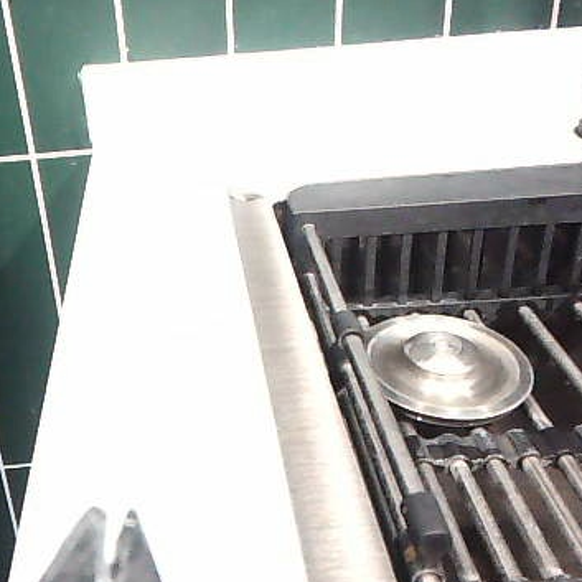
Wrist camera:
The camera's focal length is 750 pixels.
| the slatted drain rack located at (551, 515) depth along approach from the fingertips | 16 cm |
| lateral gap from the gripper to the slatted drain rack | 16 cm right |
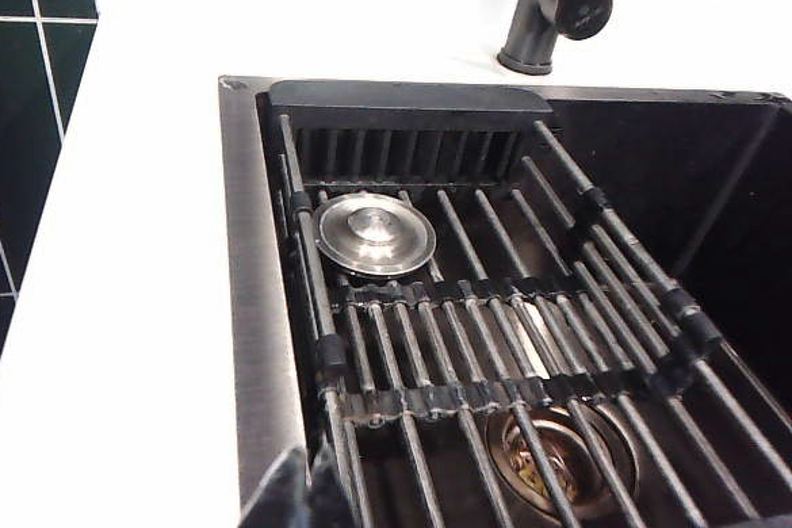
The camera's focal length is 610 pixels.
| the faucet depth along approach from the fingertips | 39 cm |
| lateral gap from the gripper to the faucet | 14 cm right |
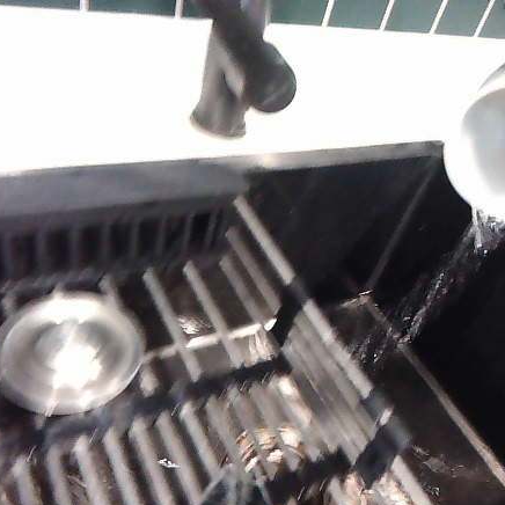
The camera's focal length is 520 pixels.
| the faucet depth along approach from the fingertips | 31 cm |
